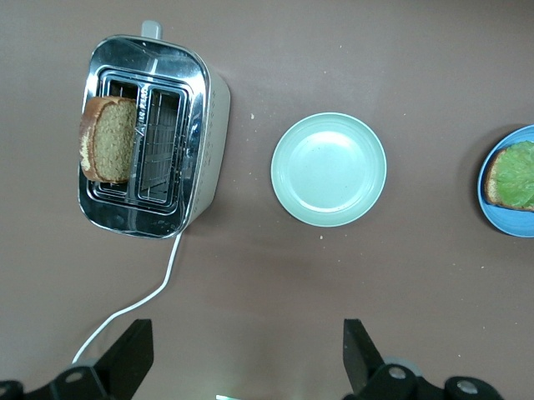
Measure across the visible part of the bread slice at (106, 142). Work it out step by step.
Real span ≈ 10.0 cm
Edges: (104, 181), (109, 96)
Span in pixels = sqrt((109 - 104)^2 + (181 - 96)^2) = 85 px
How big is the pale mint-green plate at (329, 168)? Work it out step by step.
Real span ≈ 19.7 cm
Edges: (328, 112), (328, 226)
Span in pixels = 226 - 112 = 114 px
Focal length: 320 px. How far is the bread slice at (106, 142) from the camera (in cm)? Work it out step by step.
Depth = focal length * real span / span in pixels = 320 * 10.0 / 85 = 37.6 cm
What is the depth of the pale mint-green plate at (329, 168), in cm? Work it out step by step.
Depth = focal length * real span / span in pixels = 320 * 19.7 / 114 = 55.3 cm
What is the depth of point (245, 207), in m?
0.599
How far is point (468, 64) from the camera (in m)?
0.538
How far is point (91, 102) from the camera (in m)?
0.358
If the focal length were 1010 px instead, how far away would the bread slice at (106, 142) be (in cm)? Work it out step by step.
Depth = focal length * real span / span in pixels = 1010 * 10.0 / 85 = 118.8 cm
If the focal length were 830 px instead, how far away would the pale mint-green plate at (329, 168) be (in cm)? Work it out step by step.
Depth = focal length * real span / span in pixels = 830 * 19.7 / 114 = 143.4 cm
